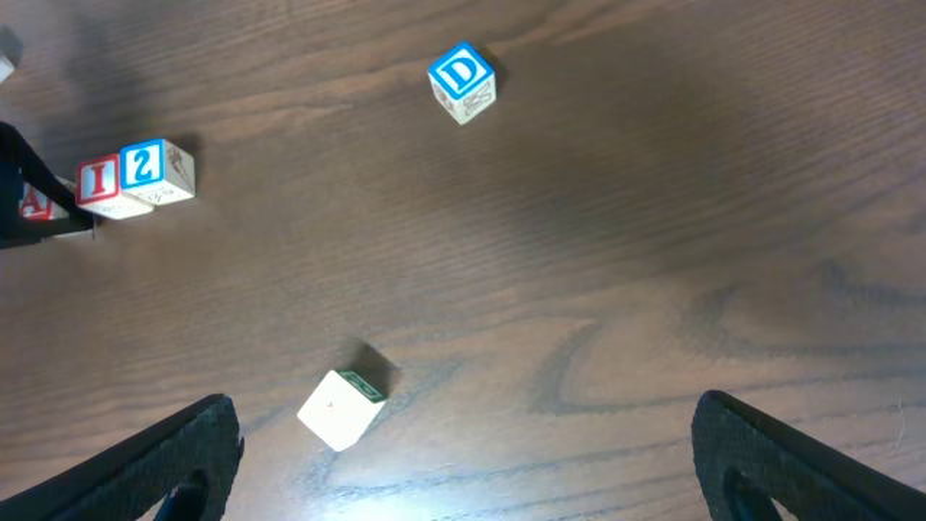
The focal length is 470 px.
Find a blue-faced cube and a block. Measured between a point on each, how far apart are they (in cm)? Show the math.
Blue-faced cube: at (159, 174), depth ≈ 28.4 cm
Block: at (460, 74), depth ≈ 27.6 cm
Difference across the image ≈ 19.2 cm
Depth difference = 28.4 - 27.6 = 0.8 cm
Straight-line distance = √(difference across the image² + depth difference²) = √(19.2² + 0.8²) = 19.2 cm
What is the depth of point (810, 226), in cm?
26.3
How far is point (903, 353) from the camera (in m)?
0.245
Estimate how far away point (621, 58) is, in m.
0.298
